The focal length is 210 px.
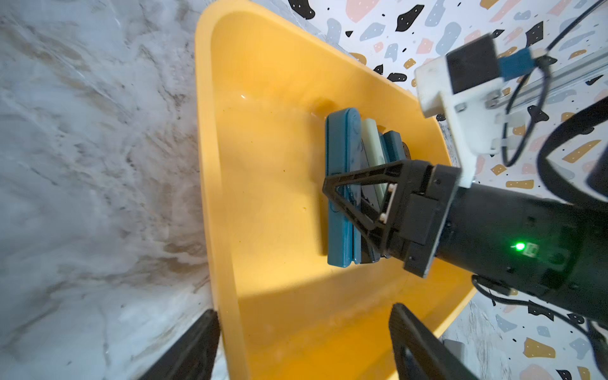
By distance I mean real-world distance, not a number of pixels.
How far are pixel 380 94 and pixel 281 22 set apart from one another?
0.439 ft

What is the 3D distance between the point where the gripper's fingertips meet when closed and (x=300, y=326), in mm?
95

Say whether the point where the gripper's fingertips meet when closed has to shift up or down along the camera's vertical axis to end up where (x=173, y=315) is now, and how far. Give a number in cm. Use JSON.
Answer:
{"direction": "down", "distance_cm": 2.0}

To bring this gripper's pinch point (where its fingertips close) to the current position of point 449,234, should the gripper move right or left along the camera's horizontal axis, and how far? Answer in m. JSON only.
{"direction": "right", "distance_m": 0.094}

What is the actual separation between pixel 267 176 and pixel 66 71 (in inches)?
5.53

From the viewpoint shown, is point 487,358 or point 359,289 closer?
point 359,289

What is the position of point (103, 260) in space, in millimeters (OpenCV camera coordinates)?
(-113, 34, 122)

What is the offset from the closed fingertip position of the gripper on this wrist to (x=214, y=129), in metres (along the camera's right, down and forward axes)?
(-0.042, -0.081, 0.009)

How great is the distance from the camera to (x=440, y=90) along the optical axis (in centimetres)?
13.3

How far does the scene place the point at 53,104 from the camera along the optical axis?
4.93 inches

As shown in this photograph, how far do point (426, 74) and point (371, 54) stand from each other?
12.51 inches

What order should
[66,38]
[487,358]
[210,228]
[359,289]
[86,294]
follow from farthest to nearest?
1. [487,358]
2. [359,289]
3. [66,38]
4. [86,294]
5. [210,228]

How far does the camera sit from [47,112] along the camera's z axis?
0.123m

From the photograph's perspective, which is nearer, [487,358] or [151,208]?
[151,208]

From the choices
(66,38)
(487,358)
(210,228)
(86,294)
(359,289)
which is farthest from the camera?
(487,358)

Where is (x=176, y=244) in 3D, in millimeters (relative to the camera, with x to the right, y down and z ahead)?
(-85, 30, 145)

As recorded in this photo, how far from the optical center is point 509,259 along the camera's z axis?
0.380ft

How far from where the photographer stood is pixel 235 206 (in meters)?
0.164

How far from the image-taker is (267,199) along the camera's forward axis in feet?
0.601

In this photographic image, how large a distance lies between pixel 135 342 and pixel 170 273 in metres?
0.037

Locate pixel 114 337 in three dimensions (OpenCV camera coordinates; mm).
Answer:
(-103, 72, 117)

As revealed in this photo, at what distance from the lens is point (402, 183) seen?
140 mm

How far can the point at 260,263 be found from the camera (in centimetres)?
16.8

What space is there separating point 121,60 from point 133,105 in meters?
0.033

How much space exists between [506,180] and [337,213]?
63.3cm

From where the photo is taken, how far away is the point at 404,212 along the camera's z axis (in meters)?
0.136
